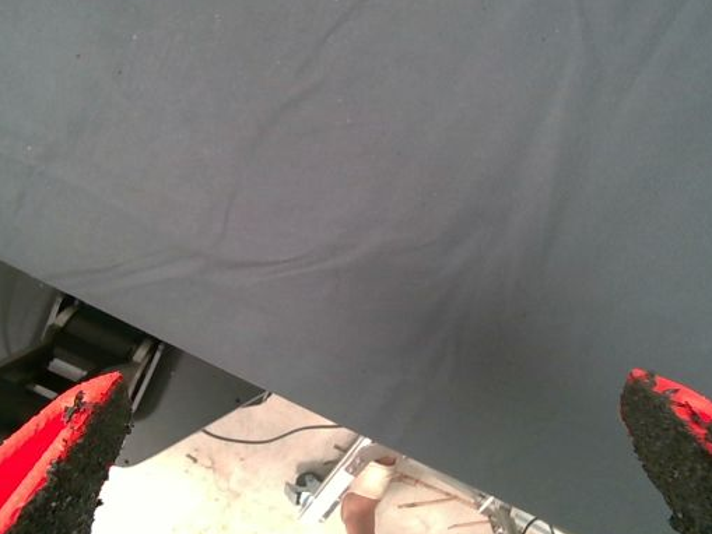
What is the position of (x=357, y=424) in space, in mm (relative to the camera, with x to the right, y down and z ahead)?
(1, 106, 367)

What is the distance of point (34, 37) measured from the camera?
28.6 centimetres

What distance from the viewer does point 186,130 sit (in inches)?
12.08

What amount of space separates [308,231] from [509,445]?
0.201m

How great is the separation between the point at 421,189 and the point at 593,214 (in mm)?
105

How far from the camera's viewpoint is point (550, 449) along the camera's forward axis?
0.375 meters

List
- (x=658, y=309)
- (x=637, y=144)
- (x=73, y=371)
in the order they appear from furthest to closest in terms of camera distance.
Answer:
(x=73, y=371) → (x=658, y=309) → (x=637, y=144)

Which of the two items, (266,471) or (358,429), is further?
(266,471)

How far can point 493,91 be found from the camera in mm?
303

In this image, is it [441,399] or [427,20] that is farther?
[441,399]

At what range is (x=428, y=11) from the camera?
288mm

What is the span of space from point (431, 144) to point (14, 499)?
28.0 cm

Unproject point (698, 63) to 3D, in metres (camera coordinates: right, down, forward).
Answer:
(0.189, -0.112, 0.298)

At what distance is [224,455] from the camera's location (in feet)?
4.263

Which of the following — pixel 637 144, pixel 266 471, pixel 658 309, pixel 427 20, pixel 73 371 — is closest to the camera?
pixel 427 20

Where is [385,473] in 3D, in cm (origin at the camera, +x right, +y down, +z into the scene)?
(6.4, 46.1, 121.7)

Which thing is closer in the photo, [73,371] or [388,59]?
[388,59]

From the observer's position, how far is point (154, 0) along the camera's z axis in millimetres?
284

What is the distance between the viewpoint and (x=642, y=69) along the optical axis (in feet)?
0.980

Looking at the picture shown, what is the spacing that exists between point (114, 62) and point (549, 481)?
38.9 cm

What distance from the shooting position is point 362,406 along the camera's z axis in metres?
0.362

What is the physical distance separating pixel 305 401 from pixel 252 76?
21.0 centimetres

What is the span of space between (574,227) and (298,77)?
18.6 centimetres
